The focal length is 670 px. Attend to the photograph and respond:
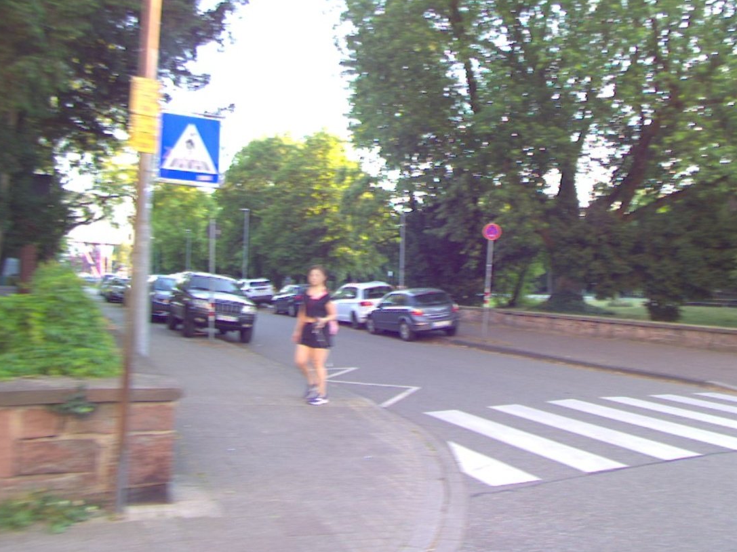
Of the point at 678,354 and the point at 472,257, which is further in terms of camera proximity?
the point at 472,257

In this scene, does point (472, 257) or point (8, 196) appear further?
point (472, 257)

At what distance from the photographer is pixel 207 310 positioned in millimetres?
15617

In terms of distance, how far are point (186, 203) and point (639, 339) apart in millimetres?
28025

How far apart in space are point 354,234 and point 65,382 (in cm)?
3428

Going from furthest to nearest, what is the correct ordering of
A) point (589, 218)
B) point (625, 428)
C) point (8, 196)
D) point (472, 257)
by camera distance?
1. point (472, 257)
2. point (589, 218)
3. point (8, 196)
4. point (625, 428)

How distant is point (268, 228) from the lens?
46674 millimetres

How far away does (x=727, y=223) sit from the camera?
17.4m

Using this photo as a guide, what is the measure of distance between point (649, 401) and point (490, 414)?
2683mm

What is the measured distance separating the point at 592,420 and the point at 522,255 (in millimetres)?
24828

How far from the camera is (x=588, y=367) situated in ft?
43.8

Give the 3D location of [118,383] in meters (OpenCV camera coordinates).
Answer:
(-1.50, 0.62, 3.98)

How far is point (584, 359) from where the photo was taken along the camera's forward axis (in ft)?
46.9

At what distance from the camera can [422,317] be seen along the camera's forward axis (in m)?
19.6

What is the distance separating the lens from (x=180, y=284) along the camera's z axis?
18.0m

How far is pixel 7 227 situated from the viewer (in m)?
14.6

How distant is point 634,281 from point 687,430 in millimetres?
13074

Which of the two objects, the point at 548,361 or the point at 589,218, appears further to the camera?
the point at 589,218

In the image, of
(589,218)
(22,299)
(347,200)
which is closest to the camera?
(22,299)

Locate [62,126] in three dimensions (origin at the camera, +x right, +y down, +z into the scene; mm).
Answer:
(-6944, -3249, 15211)

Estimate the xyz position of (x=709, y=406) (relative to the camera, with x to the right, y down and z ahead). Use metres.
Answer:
(4.64, 1.71, 9.06)

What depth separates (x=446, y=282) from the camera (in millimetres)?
30025

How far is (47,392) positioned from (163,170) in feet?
14.2
